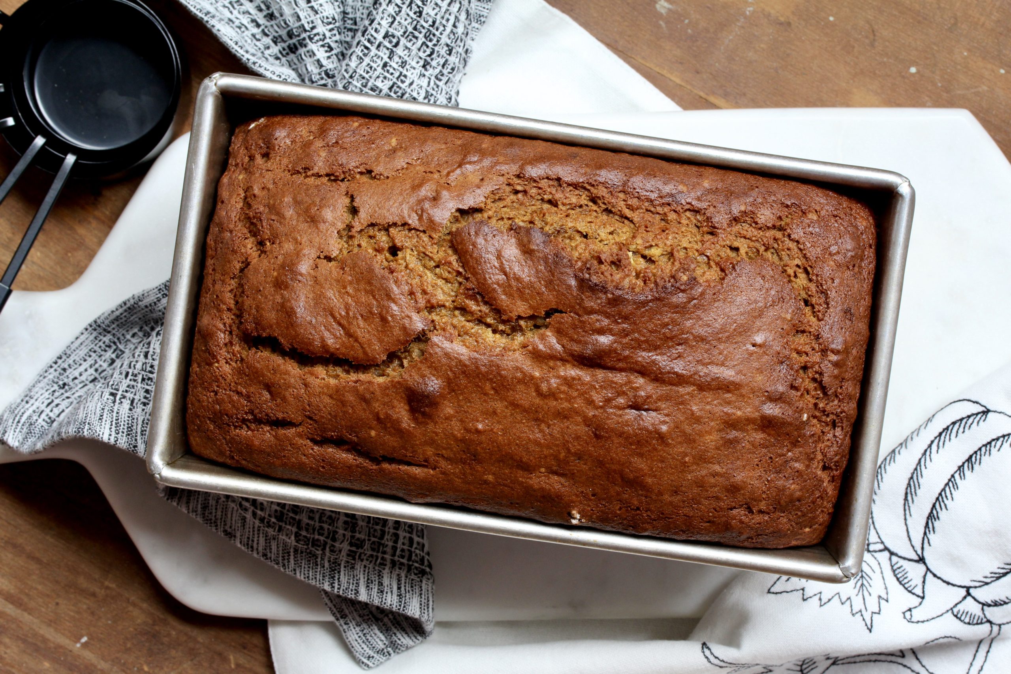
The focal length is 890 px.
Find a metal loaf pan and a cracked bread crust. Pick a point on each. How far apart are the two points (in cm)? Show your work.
Metal loaf pan: pixel (305, 98), depth ~ 30.2 cm
Cracked bread crust: pixel (531, 327), depth ~ 29.1 cm
Difference across the image ~ 10.9 cm
Depth difference = 30.2 - 29.1 = 1.1 cm
Total distance = sqrt(difference across the image**2 + depth difference**2) = sqrt(10.9**2 + 1.1**2) = 11.0 cm
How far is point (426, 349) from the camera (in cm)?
29.0
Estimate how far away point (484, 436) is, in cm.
29.3
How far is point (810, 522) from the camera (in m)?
0.306
